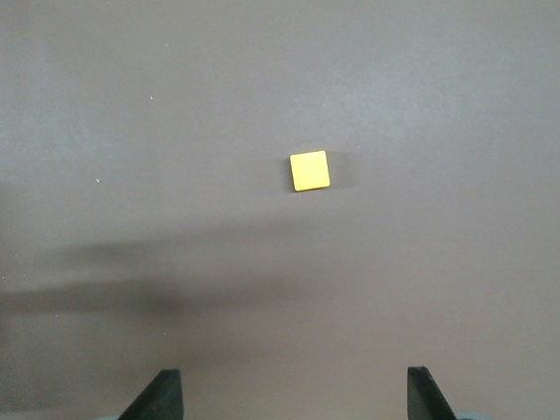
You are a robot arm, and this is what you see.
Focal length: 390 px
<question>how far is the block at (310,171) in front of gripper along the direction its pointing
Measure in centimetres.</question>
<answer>Approximately 38.5 centimetres</answer>
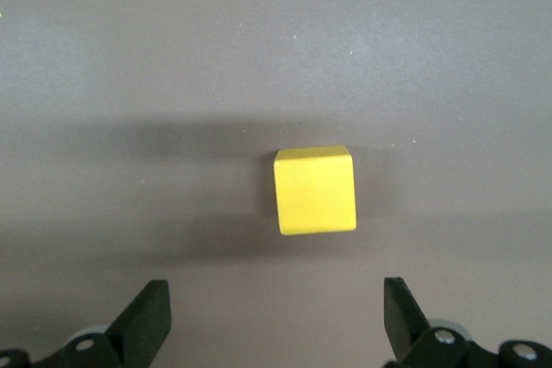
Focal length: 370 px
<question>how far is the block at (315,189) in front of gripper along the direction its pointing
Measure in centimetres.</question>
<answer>Approximately 6.6 centimetres</answer>
